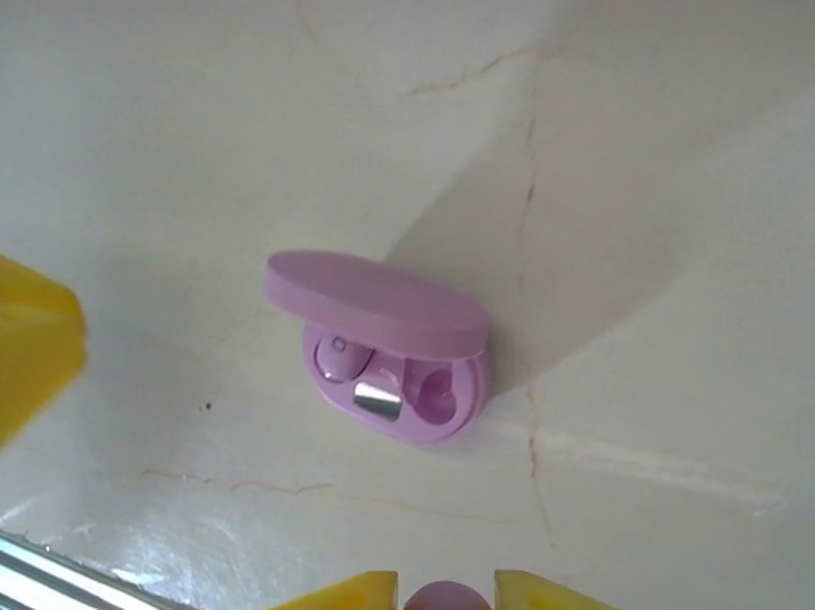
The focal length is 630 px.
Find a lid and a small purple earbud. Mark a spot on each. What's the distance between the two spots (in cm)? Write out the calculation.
Lid: pixel (373, 305), depth ≈ 14.2 cm
Small purple earbud: pixel (341, 360), depth ≈ 17.9 cm
Offset across the image ≈ 1.7 cm
Depth offset = 17.9 − 14.2 = 3.7 cm
Straight-line distance = √(offset across the image² + depth offset²) = √(1.7² + 3.7²) = 4.1 cm
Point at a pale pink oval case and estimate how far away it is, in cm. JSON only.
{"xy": [395, 344], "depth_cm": 14.0}
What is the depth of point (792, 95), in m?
0.14
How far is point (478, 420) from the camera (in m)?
0.19
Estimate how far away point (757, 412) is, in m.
0.16
